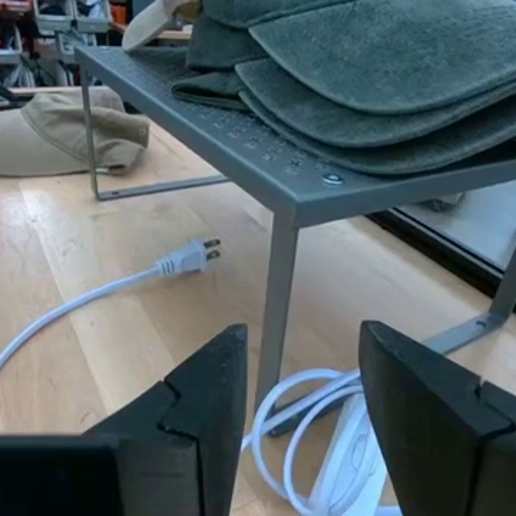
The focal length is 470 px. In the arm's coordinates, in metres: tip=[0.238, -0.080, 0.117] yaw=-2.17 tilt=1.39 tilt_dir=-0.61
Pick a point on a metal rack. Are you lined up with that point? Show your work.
Metal rack: pixel (293, 179)
Where the gripper would land if lowered vertically: below the image
Offset right in the image: about 0.003 m
Offset up in the image: about 0.095 m
Image right, in the arm's axes = (cos(yaw), sin(yaw)) = (cos(-2.17), sin(-2.17)) = (-0.564, -0.826)
Image up, in the arm's axes = (-sin(yaw), cos(yaw)) = (0.826, -0.564)
Move = offset right * image right + offset up * image up = 0.003 * (-0.564, -0.826) + 0.095 * (0.826, -0.564) = (0.077, -0.056) m
New position = tip + move = (0.238, -0.080) + (0.077, -0.056) = (0.315, -0.136) m
Distance to move = sqrt(0.077^2 + (-0.056)^2) = 0.095 m
Lined up (within 0.02 m)? 0.095 >= 0.02, so no
